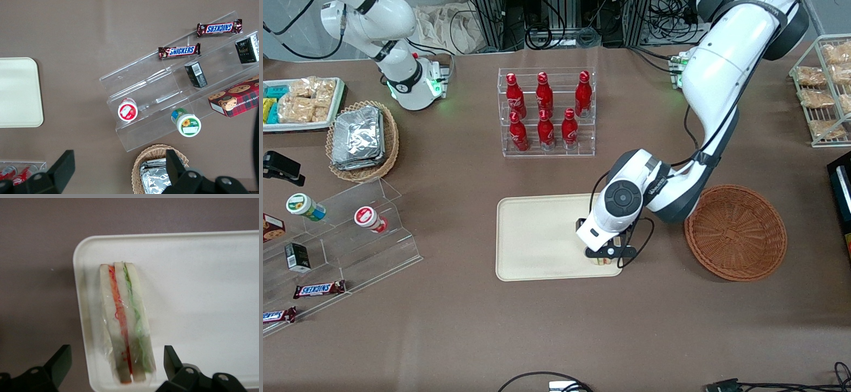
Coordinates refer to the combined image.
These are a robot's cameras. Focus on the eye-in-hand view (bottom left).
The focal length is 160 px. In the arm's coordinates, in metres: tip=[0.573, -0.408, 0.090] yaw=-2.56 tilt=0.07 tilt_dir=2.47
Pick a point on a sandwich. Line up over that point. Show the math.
Sandwich: pixel (127, 323)
Going straight down, the gripper lands at: (118, 347)
Offset right in the picture ≈ 0.009 m
Offset up in the picture ≈ 0.023 m
Picture right, in the arm's axes = (cos(yaw), sin(yaw)) = (cos(-2.56), sin(-2.56)) = (-0.836, -0.549)
Picture up, in the arm's axes = (-sin(yaw), cos(yaw)) = (0.549, -0.836)
Move = offset right × picture right + offset up × picture up = 0.009 × (-0.836, -0.549) + 0.023 × (0.549, -0.836) = (0.005, -0.024) m
New position = tip + move = (0.573, -0.408) + (0.005, -0.024) = (0.578, -0.432) m
Length of the move = √(0.005² + (-0.024)²) = 0.025 m
Lined up already (within 0.02 m)? 0.025 ≥ 0.02, so no
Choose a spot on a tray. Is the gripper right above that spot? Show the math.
Tray: pixel (202, 279)
Going straight down, the gripper lands at: (118, 347)
Offset right in the picture ≈ 0.125 m
Offset up in the picture ≈ 0.059 m
Picture right, in the arm's axes = (cos(yaw), sin(yaw)) = (cos(-2.56), sin(-2.56)) = (-0.836, -0.549)
Picture up, in the arm's axes = (-sin(yaw), cos(yaw)) = (0.549, -0.836)
Move = offset right × picture right + offset up × picture up = 0.125 × (-0.836, -0.549) + 0.059 × (0.549, -0.836) = (-0.072, -0.118) m
New position = tip + move = (0.573, -0.408) + (-0.072, -0.118) = (0.501, -0.526) m
Length of the move = √((-0.072)² + (-0.118)²) = 0.138 m
Lined up (within 0.02 m)? 0.138 ≥ 0.02, so no
